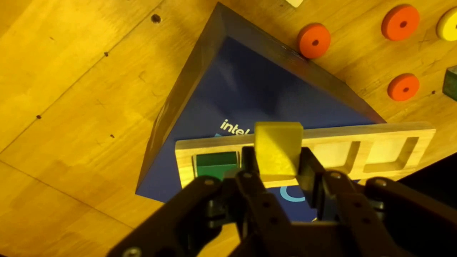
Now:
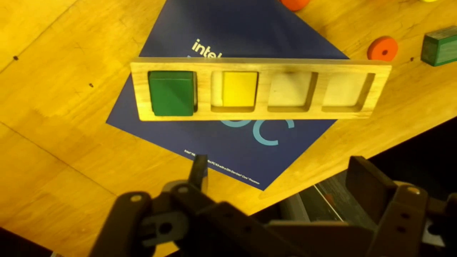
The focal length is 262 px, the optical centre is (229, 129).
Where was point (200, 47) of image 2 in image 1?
[228, 125]
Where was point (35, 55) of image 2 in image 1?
[57, 113]
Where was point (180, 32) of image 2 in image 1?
[208, 114]
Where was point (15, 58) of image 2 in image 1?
[38, 116]
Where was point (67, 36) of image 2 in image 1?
[88, 95]
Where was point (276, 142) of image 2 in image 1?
[303, 198]
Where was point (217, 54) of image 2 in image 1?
[244, 130]
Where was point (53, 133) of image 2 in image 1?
[76, 180]
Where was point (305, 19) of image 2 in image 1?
[323, 64]
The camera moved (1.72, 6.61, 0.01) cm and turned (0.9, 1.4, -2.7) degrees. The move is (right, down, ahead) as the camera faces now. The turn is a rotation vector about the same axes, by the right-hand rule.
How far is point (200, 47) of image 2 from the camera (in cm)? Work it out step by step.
Same point in image 1: (228, 125)
Lens distortion: small
Corrected for the turn = (228, 125) rotated by (-0.9, -1.4, 2.7) degrees = (222, 129)
Shift in y = 129 − 47 = 82 px
Pixels from centre = 129 − 129 = 0 px
Depth = (focal length × move down − pixels from centre × move ahead) ÷ shift = (262 × 6.61 − 0 × 0.01) ÷ 82 = (1731.82 − 0) ÷ 82 = 1731.82 ÷ 82 = 21.1 cm
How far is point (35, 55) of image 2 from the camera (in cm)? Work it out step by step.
Same point in image 1: (57, 113)
Lens distortion: small
Corrected for the turn = (57, 113) rotated by (-0.9, -1.4, 2.7) degrees = (49, 109)
Shift in y = 109 − 55 = 54 px
Pixels from centre = 109 − 129 = -20 px
Depth = (focal length × move down − pixels from centre × move ahead) ÷ shift = (262 × 6.61 − (-20) × 0.01) ÷ 54 = (1731.82 − (-0.2)) ÷ 54 = 1732.02 ÷ 54 = 32.1 cm
